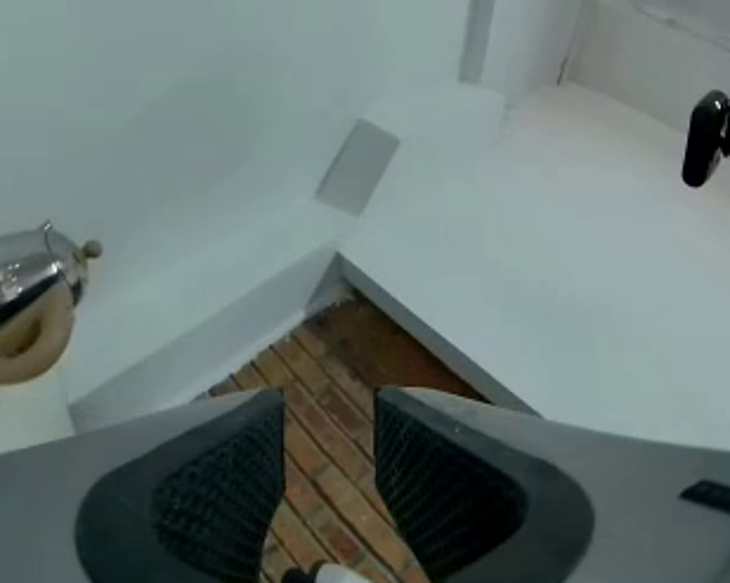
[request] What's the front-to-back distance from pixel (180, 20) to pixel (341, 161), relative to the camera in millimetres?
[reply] 448 mm.
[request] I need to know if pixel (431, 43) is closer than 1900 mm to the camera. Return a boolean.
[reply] true
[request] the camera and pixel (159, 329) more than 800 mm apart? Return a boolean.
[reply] false
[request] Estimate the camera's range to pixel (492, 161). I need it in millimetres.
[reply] Around 1075 mm.
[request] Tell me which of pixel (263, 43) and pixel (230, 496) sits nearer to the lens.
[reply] Pretty sure it's pixel (230, 496).
